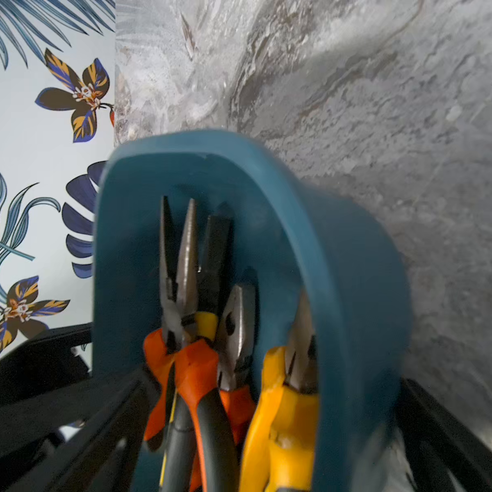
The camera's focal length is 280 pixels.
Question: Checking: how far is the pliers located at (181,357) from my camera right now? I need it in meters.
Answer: 0.134 metres.

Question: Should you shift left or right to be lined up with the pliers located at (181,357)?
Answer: Left.

